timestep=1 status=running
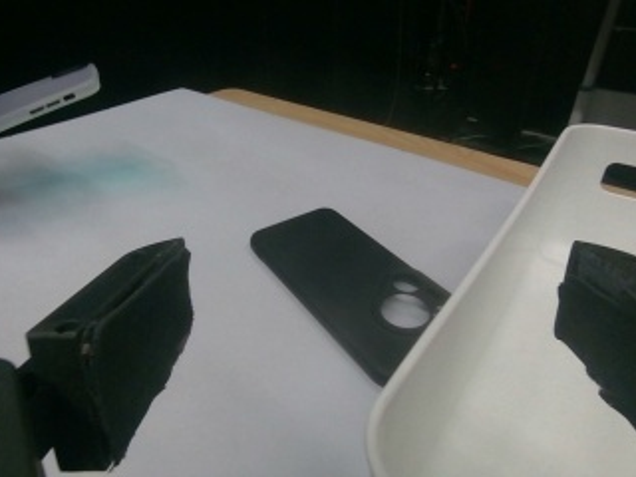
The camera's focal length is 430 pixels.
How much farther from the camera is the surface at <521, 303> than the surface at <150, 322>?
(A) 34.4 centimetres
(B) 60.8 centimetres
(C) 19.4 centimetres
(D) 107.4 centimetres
(C) 19.4 centimetres
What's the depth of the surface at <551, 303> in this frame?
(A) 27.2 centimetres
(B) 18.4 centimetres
(A) 27.2 centimetres
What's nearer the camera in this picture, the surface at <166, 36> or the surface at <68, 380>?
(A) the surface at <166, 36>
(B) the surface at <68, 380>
(B) the surface at <68, 380>
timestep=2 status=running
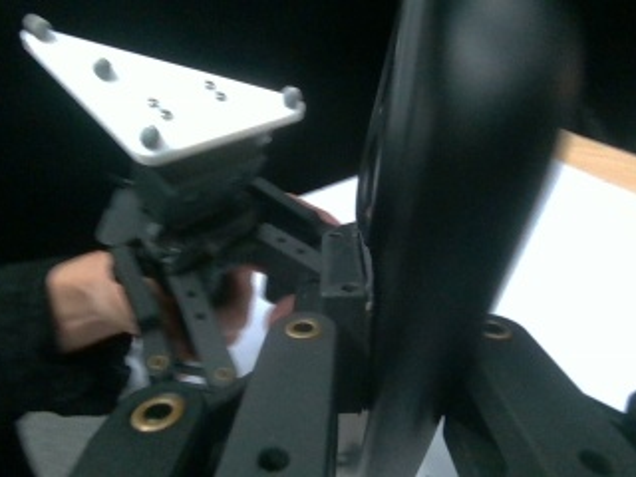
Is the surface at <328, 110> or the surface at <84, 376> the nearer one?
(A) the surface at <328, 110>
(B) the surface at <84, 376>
(B) the surface at <84, 376>
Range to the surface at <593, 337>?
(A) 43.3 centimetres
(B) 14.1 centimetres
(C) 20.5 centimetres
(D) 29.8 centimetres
(D) 29.8 centimetres
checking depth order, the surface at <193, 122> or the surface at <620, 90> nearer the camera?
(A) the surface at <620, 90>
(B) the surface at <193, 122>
(B) the surface at <193, 122>
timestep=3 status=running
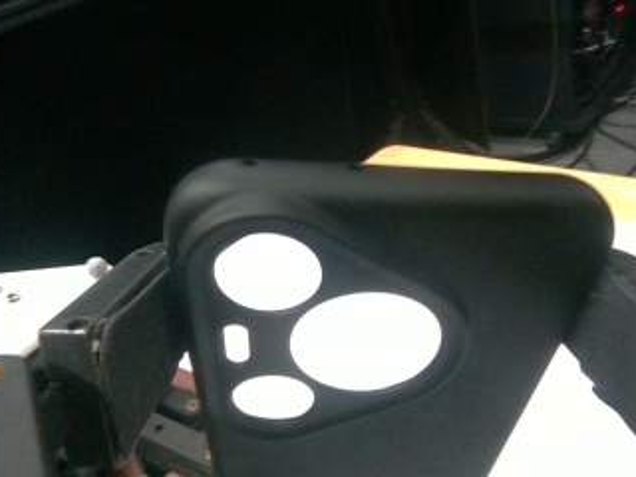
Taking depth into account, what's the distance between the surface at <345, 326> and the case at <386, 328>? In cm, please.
0.8 centimetres
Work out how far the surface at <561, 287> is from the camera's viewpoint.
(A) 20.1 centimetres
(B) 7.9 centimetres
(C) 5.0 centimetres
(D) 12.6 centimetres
(B) 7.9 centimetres
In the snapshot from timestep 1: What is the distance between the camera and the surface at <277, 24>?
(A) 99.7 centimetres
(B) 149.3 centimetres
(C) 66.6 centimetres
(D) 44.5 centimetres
(B) 149.3 centimetres
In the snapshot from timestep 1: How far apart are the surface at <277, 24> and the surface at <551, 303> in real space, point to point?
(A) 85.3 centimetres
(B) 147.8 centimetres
(B) 147.8 centimetres
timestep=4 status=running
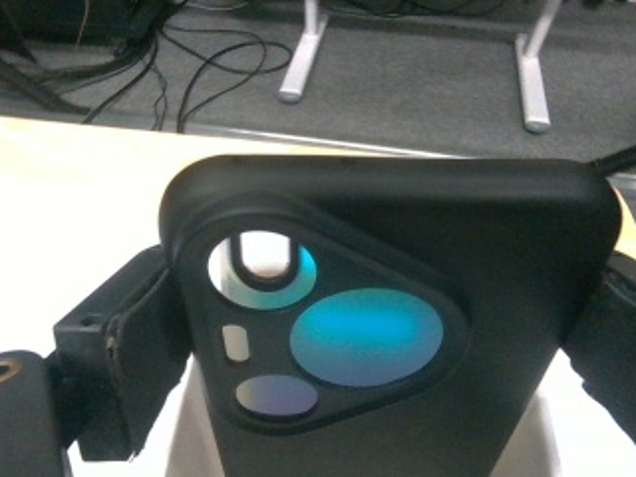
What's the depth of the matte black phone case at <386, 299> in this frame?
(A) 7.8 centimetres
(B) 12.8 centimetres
(A) 7.8 centimetres
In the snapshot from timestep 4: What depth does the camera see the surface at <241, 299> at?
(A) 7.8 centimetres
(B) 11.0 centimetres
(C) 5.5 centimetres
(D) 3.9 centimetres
(A) 7.8 centimetres
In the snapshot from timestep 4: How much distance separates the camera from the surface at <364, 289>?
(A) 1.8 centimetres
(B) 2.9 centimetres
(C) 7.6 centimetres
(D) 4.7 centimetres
(C) 7.6 centimetres
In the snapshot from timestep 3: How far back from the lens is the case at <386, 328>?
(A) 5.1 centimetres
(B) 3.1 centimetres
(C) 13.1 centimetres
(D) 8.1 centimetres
(D) 8.1 centimetres
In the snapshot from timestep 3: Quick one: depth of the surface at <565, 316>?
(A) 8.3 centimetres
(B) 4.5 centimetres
(A) 8.3 centimetres
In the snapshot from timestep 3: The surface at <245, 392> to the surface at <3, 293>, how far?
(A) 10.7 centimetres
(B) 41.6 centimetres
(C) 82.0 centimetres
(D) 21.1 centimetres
(A) 10.7 centimetres
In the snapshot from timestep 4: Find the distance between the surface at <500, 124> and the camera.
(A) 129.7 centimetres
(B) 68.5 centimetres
(A) 129.7 centimetres
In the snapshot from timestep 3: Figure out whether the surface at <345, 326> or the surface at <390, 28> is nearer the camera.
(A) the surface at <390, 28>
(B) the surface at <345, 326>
(B) the surface at <345, 326>
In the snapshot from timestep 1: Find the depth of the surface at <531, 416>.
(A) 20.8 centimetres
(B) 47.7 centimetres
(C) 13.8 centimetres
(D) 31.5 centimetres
(A) 20.8 centimetres
